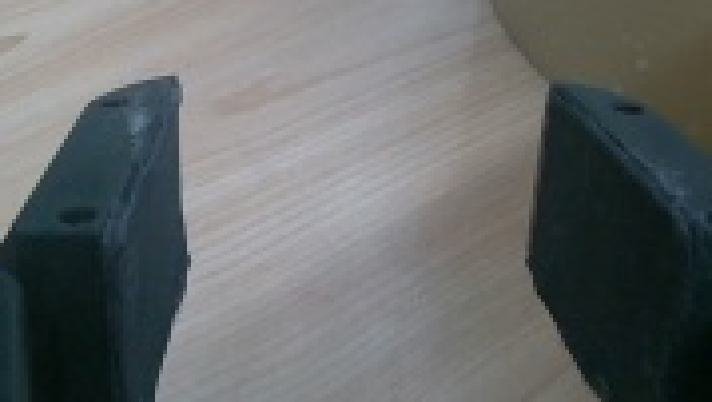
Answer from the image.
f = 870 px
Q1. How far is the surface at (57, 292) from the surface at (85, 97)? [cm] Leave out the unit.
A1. 16.5

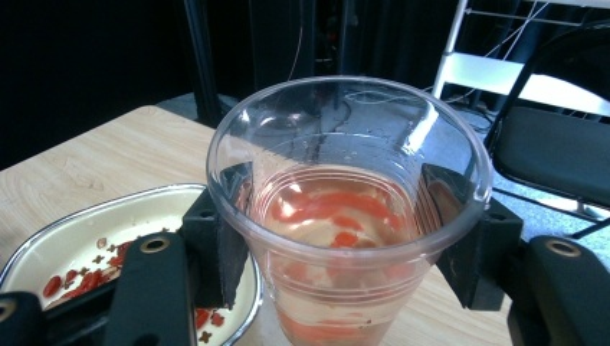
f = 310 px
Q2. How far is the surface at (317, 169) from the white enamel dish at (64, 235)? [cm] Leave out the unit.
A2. 19.3

